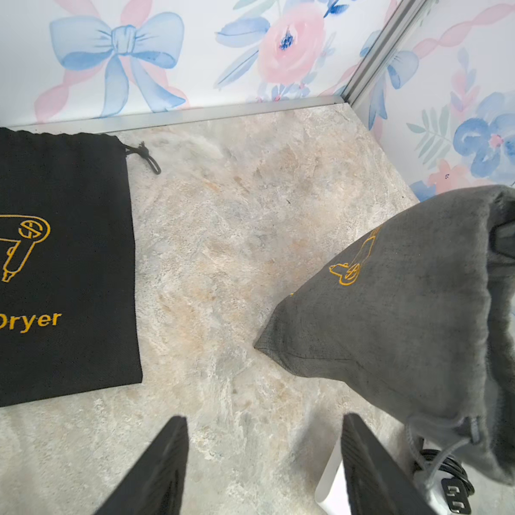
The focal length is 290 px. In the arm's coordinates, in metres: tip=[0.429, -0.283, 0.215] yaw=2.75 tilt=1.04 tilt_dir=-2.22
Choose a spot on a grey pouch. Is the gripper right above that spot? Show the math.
Grey pouch: pixel (396, 322)
Spot straight below the gripper: (179, 433)
Gap right in the picture ≈ 0.107 m
Gap up in the picture ≈ 0.056 m
Picture right, in the arm's axes = (cos(yaw), sin(yaw)) = (cos(2.75), sin(2.75)) = (-0.924, 0.382)
Picture up, in the arm's axes = (-sin(yaw), cos(yaw)) = (-0.382, -0.924)
Move = gap right × picture right + gap up × picture up = 0.107 × (-0.924, 0.382) + 0.056 × (-0.382, -0.924) = (-0.120, -0.011) m
New position = tip + move = (0.429, -0.283) + (-0.120, -0.011) = (0.309, -0.294) m
Distance to move = √((-0.120)² + (-0.011)²) = 0.121 m
Lined up (within 0.02 m)? 0.121 ≥ 0.02, so no
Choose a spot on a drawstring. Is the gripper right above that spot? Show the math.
Drawstring: pixel (141, 151)
Spot straight below the gripper: (179, 433)
Gap right in the picture ≈ -0.085 m
Gap up in the picture ≈ 0.277 m
Picture right, in the arm's axes = (cos(yaw), sin(yaw)) = (cos(2.75), sin(2.75)) = (-0.924, 0.382)
Picture up, in the arm's axes = (-sin(yaw), cos(yaw)) = (-0.382, -0.924)
Move = gap right × picture right + gap up × picture up = -0.085 × (-0.924, 0.382) + 0.277 × (-0.382, -0.924) = (-0.027, -0.288) m
New position = tip + move = (0.429, -0.283) + (-0.027, -0.288) = (0.402, -0.571) m
Distance to move = √((-0.027)² + (-0.288)²) = 0.289 m
Lined up (within 0.02 m)? 0.289 ≥ 0.02, so no
